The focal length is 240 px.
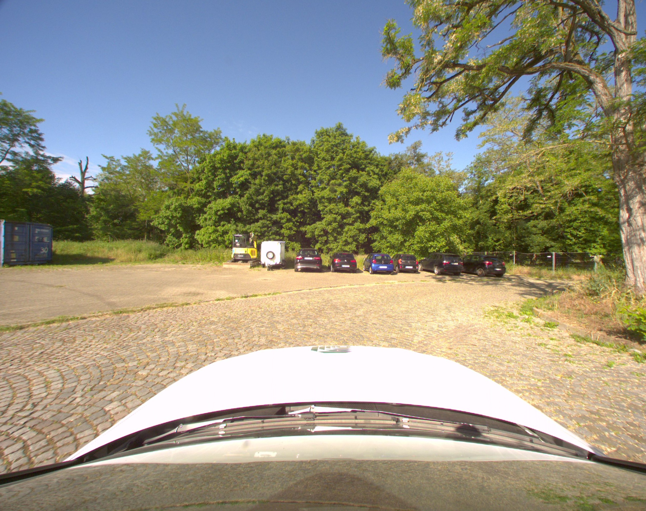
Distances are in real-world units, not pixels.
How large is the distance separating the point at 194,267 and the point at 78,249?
10.9 m

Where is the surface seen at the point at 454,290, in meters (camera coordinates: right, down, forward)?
(5.48, 1.55, 10.41)

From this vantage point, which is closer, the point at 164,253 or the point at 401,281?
the point at 401,281

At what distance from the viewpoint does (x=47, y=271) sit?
1205 cm

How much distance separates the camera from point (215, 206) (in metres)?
27.0

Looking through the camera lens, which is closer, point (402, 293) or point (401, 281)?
point (402, 293)

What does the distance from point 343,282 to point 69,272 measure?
44.2 ft

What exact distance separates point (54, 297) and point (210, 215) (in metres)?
21.9

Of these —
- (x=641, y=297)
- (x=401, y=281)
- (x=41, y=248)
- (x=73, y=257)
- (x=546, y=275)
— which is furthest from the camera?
(x=546, y=275)

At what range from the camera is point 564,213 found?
18590 mm

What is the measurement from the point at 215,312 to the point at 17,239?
17566 millimetres

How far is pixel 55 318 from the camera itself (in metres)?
4.92

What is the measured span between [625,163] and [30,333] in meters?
12.6

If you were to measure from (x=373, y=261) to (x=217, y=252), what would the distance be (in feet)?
44.8

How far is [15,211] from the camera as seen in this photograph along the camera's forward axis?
2469 cm

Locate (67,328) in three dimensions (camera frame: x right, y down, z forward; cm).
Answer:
(-475, 135, 442)

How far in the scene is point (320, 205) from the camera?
30.3 meters

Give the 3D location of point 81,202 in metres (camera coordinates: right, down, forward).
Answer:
(-27.53, -5.63, 27.03)

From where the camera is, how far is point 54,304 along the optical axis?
6.26 m

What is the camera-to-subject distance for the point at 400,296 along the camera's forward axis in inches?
332

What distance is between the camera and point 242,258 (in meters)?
18.4

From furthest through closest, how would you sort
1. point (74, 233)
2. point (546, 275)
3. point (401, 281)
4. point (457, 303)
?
1. point (74, 233)
2. point (546, 275)
3. point (401, 281)
4. point (457, 303)

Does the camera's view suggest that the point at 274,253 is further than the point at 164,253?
No
